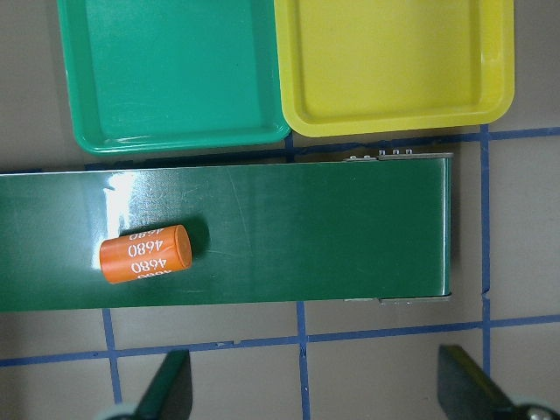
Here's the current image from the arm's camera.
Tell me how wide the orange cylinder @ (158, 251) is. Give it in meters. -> Around 0.045 meters, I'd say.
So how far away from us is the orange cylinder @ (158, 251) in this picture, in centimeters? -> 41.1 centimeters.
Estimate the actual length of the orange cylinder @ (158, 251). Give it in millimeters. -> 91 millimeters.
